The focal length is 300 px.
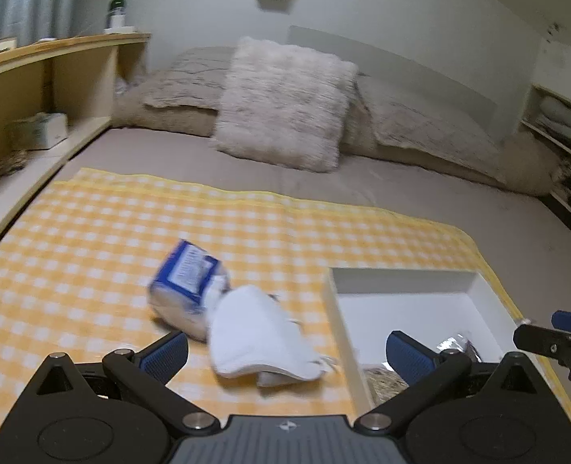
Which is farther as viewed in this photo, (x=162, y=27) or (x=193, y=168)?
(x=162, y=27)

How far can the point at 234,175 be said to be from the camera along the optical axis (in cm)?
71.5

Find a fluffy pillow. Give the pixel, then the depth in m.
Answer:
(283, 106), 0.757 m

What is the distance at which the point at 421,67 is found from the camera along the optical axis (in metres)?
1.156

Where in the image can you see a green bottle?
[116,7]

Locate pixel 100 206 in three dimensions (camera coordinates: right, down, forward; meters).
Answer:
(-0.345, -0.057, 0.485)

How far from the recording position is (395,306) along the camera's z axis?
442mm

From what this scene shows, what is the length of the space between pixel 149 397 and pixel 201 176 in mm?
654

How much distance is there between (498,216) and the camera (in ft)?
2.853

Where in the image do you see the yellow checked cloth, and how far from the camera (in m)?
(87, 250), 0.391 m

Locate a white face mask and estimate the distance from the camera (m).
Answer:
(258, 337), 0.315 m

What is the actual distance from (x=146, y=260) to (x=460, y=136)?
3.899 ft

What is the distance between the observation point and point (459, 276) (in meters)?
0.481

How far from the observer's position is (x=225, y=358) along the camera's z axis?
288mm

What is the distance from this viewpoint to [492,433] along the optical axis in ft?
0.140

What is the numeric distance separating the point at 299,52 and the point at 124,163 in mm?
565

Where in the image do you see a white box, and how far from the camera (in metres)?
(404, 279), 0.458 metres

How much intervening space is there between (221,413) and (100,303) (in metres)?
0.207

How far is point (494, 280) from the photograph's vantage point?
56.6 centimetres

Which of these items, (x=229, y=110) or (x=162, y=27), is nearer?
(x=229, y=110)

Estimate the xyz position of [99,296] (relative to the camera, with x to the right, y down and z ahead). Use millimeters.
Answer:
(-246, 78, 334)

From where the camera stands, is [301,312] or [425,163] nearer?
[301,312]
